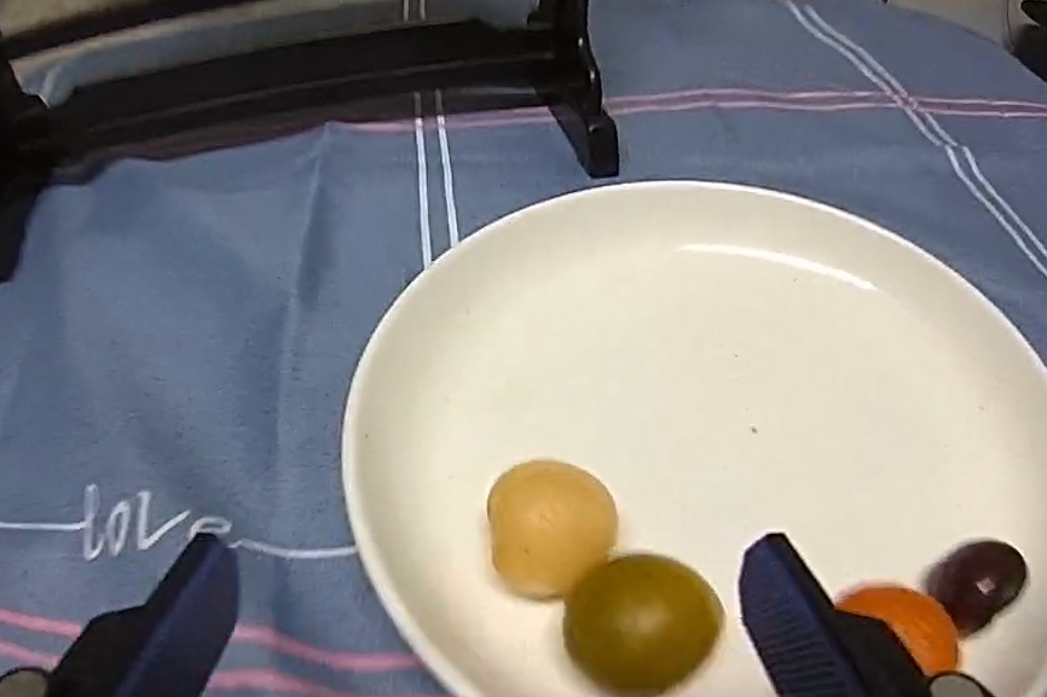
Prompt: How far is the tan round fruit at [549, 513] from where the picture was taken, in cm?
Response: 19.2 cm

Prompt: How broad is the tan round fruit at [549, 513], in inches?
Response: 1.3 in

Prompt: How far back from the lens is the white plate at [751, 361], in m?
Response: 0.273 m

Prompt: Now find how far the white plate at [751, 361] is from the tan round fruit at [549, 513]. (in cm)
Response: 12.3 cm

